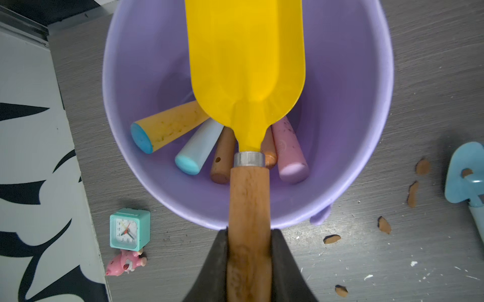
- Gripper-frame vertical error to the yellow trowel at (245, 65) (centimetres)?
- up 8.2 centimetres
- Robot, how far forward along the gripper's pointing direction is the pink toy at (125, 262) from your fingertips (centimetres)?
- approximately 12.7 centimetres
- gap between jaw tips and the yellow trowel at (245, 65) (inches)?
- approximately 3.8 inches
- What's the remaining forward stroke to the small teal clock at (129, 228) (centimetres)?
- approximately 14.7 centimetres
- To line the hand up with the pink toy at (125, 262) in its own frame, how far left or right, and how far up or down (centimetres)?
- left 22.6 centimetres, down 23.7 centimetres
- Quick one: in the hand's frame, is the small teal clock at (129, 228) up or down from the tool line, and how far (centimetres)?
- down 17.6 centimetres
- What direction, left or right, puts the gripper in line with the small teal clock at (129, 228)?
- left
